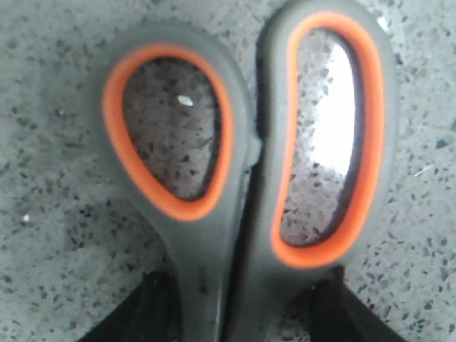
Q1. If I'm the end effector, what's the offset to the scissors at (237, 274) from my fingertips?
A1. 0.0 in to the left, 0.4 in up and 0.0 in forward, relative to the hand.

